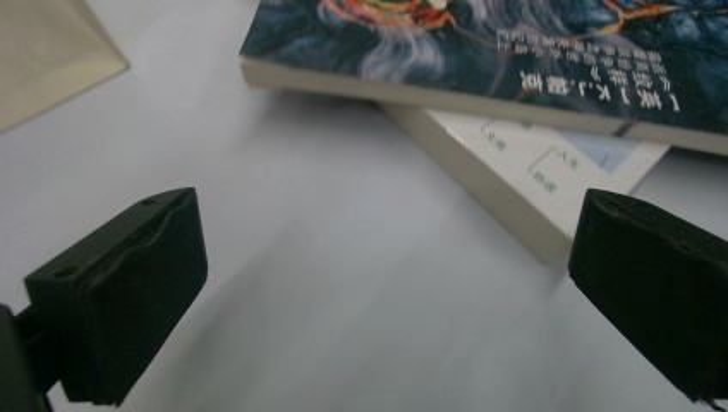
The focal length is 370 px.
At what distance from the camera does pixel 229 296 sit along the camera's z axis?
111mm

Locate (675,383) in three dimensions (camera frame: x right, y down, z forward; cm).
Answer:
(5.4, 3.1, 6.4)

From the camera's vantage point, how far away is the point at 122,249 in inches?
2.48

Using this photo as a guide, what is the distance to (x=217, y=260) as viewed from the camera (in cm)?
11.6

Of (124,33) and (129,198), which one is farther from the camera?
(124,33)

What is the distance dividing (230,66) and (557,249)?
0.140m

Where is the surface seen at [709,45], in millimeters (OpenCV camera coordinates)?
(137, -63, 147)

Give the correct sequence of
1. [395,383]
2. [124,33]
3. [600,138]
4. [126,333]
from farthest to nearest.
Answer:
1. [124,33]
2. [600,138]
3. [395,383]
4. [126,333]

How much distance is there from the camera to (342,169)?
0.135 metres

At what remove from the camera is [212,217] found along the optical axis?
0.402 ft

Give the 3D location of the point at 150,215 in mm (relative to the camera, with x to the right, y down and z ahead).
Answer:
(-41, 2, 72)

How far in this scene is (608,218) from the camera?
0.074 meters

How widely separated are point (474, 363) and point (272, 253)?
70mm

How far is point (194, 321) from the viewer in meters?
0.107

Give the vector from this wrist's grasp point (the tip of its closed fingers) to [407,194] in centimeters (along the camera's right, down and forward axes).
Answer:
(0.6, -0.6, 2.0)

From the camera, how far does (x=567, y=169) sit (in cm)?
12.0

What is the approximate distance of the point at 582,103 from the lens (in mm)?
126

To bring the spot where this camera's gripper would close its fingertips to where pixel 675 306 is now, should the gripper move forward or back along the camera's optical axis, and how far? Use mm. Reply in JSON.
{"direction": "back", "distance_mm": 49}

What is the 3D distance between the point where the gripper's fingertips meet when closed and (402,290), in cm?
2.5

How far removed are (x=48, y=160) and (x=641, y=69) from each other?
21.5 centimetres

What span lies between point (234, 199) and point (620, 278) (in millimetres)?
109

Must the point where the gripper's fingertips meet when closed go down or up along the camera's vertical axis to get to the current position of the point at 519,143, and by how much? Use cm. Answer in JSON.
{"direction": "up", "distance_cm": 2.3}

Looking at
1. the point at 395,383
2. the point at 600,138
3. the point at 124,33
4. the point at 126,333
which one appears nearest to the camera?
the point at 126,333

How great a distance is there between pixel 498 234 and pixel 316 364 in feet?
0.238

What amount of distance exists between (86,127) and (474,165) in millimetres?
139

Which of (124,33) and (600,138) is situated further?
(124,33)
